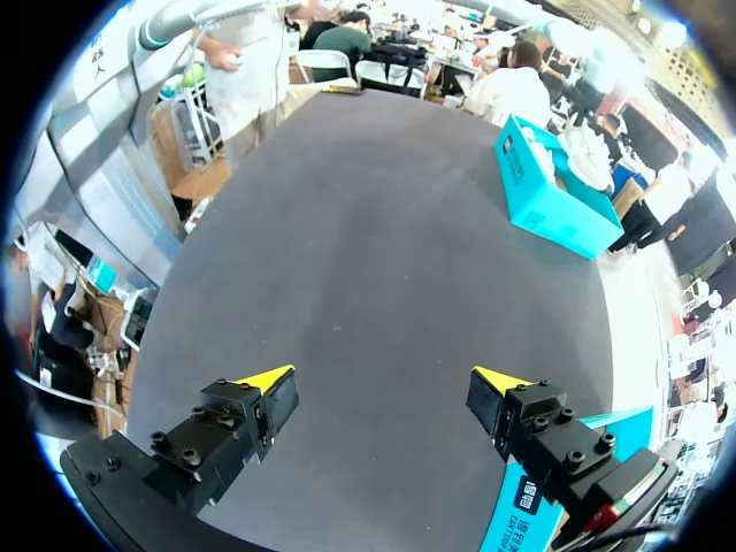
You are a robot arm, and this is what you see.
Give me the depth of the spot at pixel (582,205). approximately 14 inches
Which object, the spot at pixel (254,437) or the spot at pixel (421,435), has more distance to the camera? the spot at pixel (421,435)
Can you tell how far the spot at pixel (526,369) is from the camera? approximately 13 inches
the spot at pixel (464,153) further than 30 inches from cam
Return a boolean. false
